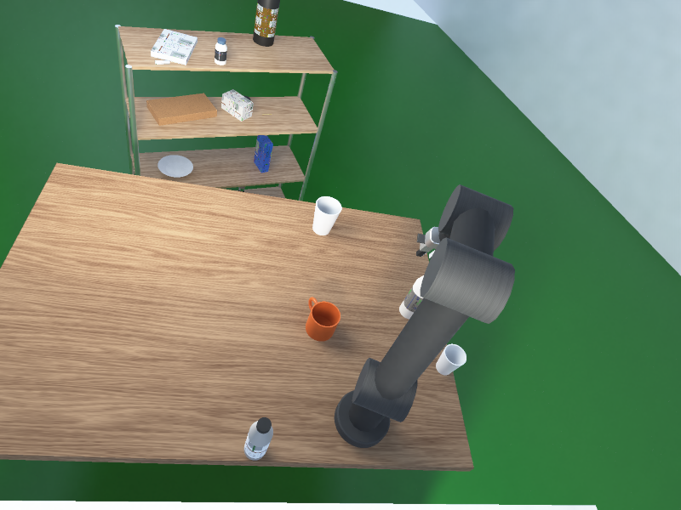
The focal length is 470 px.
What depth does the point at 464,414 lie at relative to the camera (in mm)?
2161

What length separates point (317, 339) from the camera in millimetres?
1307

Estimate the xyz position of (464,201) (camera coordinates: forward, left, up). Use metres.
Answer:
(0.923, -0.245, 0.105)

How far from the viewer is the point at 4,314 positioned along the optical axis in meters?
1.135

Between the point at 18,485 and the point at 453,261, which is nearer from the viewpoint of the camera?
the point at 453,261

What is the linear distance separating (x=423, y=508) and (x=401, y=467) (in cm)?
43.0

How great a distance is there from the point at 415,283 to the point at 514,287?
165.2 cm

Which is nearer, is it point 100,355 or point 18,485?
point 100,355

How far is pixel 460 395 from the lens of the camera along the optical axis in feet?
7.282

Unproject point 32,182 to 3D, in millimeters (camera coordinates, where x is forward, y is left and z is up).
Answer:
(2369, 1563, 370)

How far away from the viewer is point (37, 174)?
240.8 cm

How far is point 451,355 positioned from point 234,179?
143.0cm

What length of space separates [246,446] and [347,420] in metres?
0.253

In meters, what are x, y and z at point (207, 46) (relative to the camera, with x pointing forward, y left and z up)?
(1.847, 0.528, 0.828)

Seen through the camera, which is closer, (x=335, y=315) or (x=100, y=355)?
(x=100, y=355)

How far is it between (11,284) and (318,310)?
2.606 feet

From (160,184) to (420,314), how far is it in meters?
1.074

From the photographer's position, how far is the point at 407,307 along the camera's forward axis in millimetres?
1413

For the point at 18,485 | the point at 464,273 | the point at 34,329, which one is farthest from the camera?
the point at 18,485

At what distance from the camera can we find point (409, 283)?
5.052ft

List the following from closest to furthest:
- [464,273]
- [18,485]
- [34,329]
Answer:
[464,273] → [34,329] → [18,485]

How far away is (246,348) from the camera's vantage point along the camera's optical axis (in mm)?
1242

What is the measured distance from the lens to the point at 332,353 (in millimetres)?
1299
